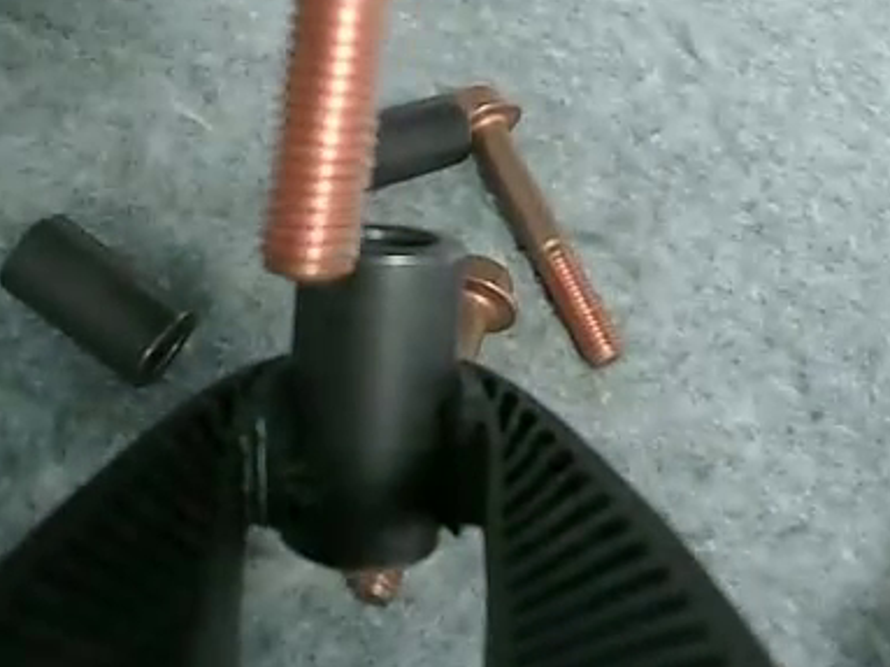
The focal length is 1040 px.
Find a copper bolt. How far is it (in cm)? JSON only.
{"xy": [528, 217], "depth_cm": 24.9}
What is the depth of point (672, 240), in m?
0.270
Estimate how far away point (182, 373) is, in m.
0.202
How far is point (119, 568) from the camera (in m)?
0.089
